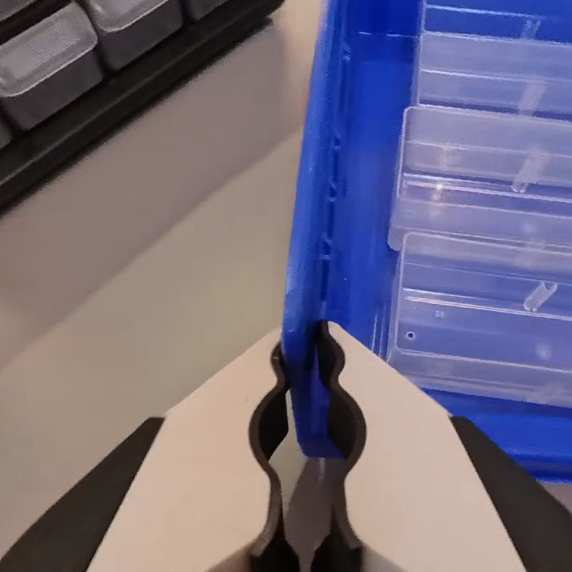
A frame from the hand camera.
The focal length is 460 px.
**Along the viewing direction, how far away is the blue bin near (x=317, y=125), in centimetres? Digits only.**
15

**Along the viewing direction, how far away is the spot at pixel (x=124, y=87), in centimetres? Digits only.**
29

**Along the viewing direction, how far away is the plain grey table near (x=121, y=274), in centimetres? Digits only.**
24

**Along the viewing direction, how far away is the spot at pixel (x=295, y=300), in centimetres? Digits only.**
12

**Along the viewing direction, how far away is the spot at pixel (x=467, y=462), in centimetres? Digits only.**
8

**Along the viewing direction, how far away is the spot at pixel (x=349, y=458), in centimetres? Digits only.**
10

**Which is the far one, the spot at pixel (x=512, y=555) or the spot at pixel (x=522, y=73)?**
spot at pixel (x=522, y=73)

